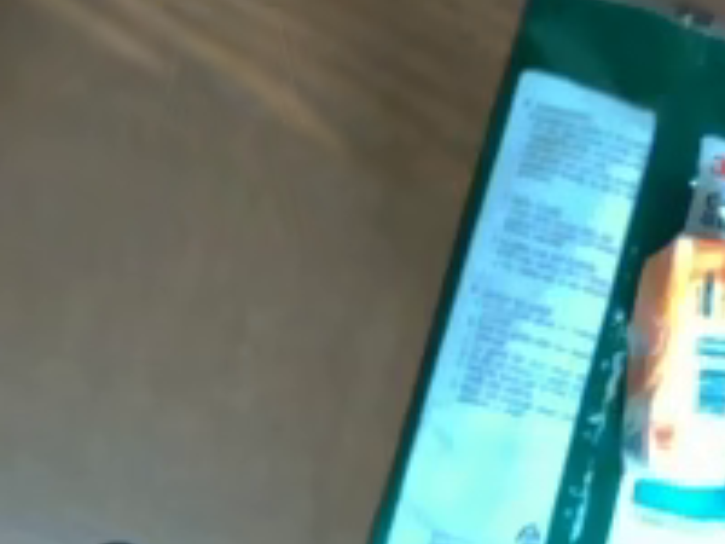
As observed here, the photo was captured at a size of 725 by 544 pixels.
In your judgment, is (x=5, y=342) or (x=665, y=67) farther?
(x=665, y=67)

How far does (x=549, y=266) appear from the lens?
39.7cm

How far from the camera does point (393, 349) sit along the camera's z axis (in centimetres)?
39.7

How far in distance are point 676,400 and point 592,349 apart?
0.056m

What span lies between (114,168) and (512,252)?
12.9 centimetres

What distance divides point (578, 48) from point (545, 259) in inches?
3.13

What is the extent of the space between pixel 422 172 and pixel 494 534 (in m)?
0.122

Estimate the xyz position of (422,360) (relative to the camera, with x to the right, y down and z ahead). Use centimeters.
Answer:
(2.1, 2.9, 39.7)

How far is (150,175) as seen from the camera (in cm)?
39.8

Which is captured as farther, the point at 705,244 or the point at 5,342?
the point at 5,342

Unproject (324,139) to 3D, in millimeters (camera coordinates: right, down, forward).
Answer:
(-11, -44, 405)

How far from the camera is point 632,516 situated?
0.384 meters

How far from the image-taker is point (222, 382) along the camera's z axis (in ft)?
1.281

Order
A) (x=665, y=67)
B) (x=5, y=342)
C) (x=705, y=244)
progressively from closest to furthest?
(x=705, y=244), (x=5, y=342), (x=665, y=67)

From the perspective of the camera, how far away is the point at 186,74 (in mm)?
404

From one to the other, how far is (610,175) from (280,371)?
5.03 inches

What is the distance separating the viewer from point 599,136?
0.405 m

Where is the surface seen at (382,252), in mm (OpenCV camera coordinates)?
(8, -7, 402)

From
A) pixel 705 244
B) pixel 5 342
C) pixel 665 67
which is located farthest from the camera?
pixel 665 67

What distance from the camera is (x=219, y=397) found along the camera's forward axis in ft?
1.279

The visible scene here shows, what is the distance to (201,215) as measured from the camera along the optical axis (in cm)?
39.7

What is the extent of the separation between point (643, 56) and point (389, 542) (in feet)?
0.624
